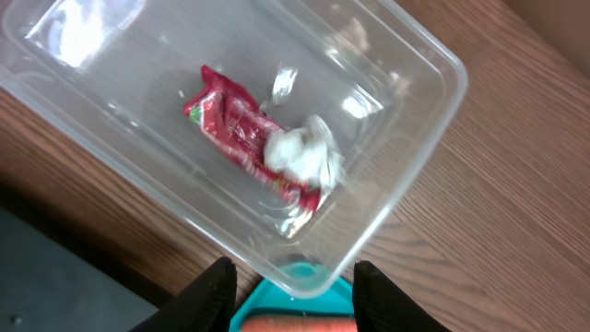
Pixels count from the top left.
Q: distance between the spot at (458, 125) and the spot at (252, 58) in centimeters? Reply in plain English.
A straight line from the spot at (458, 125) to the spot at (252, 58) would be 21.7 cm long.
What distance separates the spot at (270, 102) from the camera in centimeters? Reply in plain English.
The z-distance from the camera to the spot at (270, 102) is 28.0 cm.
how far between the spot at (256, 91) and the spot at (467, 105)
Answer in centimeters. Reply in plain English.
The vector from the spot at (256, 91) to the spot at (467, 105) has a length of 21.5 cm.
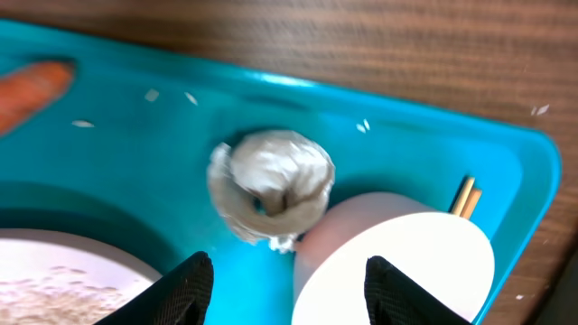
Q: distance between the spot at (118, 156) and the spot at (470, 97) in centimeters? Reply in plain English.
A straight line from the spot at (118, 156) to the spot at (470, 97) would be 20.3 cm long.
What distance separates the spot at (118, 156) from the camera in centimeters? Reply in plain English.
The z-distance from the camera to the spot at (118, 156) is 14.6 cm.
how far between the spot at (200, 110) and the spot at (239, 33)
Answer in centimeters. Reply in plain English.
The vector from the spot at (200, 110) to the spot at (239, 33) has a length of 4.1 cm.
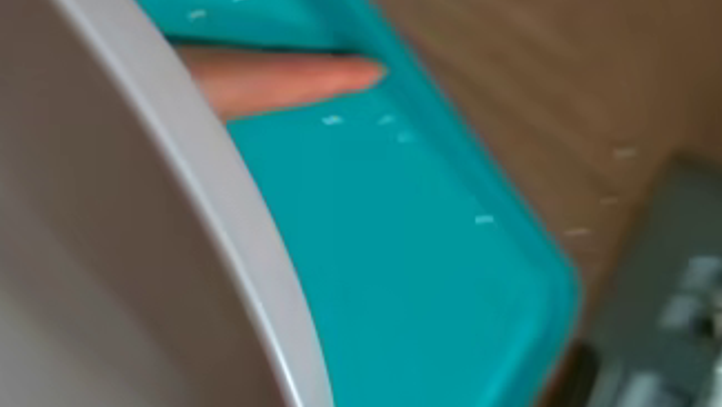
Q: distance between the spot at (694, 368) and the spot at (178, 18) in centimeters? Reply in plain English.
A straight line from the spot at (694, 368) to the spot at (178, 18) would be 45.2 cm long.
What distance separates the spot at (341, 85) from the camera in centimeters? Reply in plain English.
The z-distance from the camera to the spot at (341, 85) is 28.2 cm.
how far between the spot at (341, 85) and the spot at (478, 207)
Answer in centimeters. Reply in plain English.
The vector from the spot at (341, 85) to the spot at (478, 207) has a length of 15.3 cm.
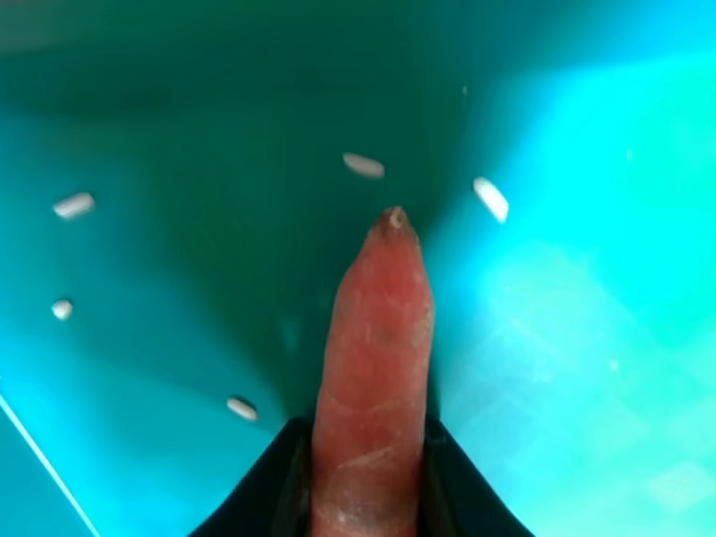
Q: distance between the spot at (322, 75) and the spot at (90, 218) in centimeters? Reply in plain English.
A straight line from the spot at (322, 75) to the spot at (90, 218) would be 4.3 cm long.
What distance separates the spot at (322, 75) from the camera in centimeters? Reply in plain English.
The z-distance from the camera to the spot at (322, 75) is 6.2 cm.
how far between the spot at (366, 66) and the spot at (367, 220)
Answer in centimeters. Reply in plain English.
The vector from the spot at (366, 66) to the spot at (367, 220) has a length of 2.1 cm.
